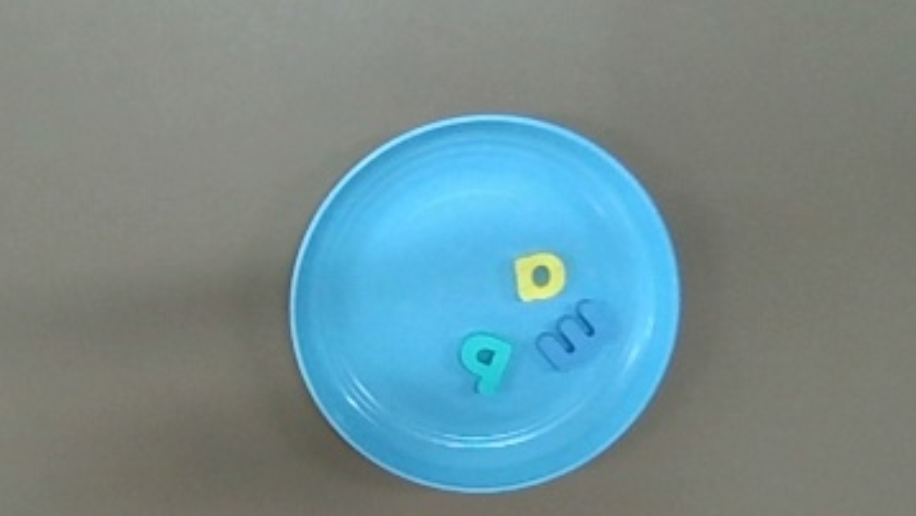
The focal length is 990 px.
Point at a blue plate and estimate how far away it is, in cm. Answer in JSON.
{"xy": [486, 289], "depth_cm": 51.4}
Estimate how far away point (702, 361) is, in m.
0.529
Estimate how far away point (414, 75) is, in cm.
49.8
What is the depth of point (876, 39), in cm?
49.4
